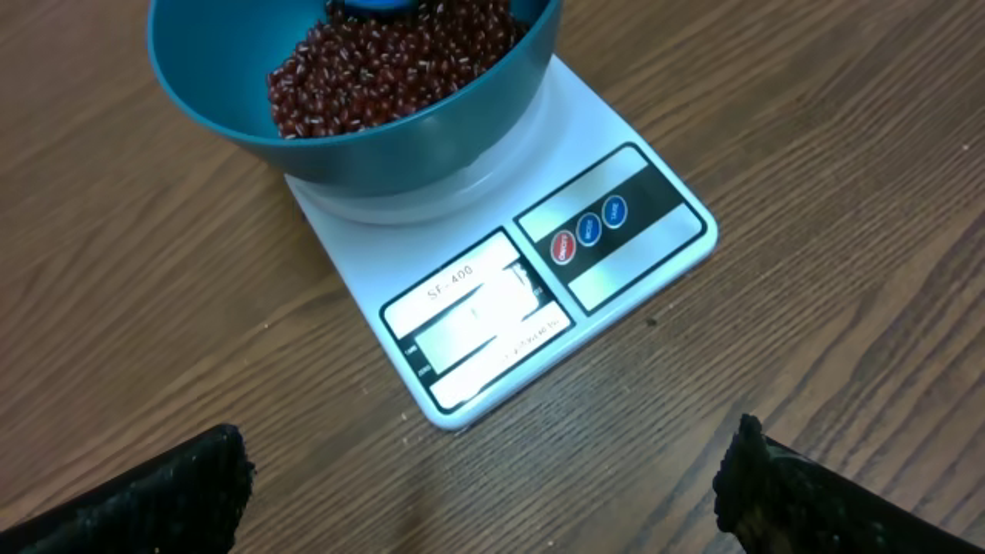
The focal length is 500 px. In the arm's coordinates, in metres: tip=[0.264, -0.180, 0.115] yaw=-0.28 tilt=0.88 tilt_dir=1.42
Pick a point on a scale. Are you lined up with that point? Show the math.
Scale: pixel (497, 262)
Where the gripper would land, going straight down: (536, 479)
Offset right in the image ~ -0.013 m
Offset up in the image ~ 0.090 m
Image right, in the arm's axes = (cos(yaw), sin(yaw)) = (cos(-0.28), sin(-0.28)) = (0.961, -0.276)
Image up, in the arm's axes = (-sin(yaw), cos(yaw)) = (0.276, 0.961)
Move = offset right * image right + offset up * image up = -0.013 * (0.961, -0.276) + 0.090 * (0.276, 0.961) = (0.012, 0.090) m
New position = tip + move = (0.264, -0.180) + (0.012, 0.090) = (0.276, -0.090) m
Distance to move = sqrt(0.012**2 + 0.090**2) = 0.091 m
Lined up (within 0.02 m)? 0.091 >= 0.02, so no
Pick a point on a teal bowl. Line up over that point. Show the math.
Teal bowl: pixel (220, 40)
Where the gripper would land, going straight down: (536, 479)
Offset right in the image ~ -0.132 m
Offset up in the image ~ 0.180 m
Image right, in the arm's axes = (cos(yaw), sin(yaw)) = (cos(-0.28), sin(-0.28)) = (0.961, -0.276)
Image up, in the arm's axes = (-sin(yaw), cos(yaw)) = (0.276, 0.961)
Move = offset right * image right + offset up * image up = -0.132 * (0.961, -0.276) + 0.180 * (0.276, 0.961) = (-0.077, 0.209) m
New position = tip + move = (0.264, -0.180) + (-0.077, 0.209) = (0.187, 0.029) m
Distance to move = sqrt((-0.077)**2 + 0.209**2) = 0.223 m
Lined up before the move (within 0.02 m)? 0.223 >= 0.02, so no
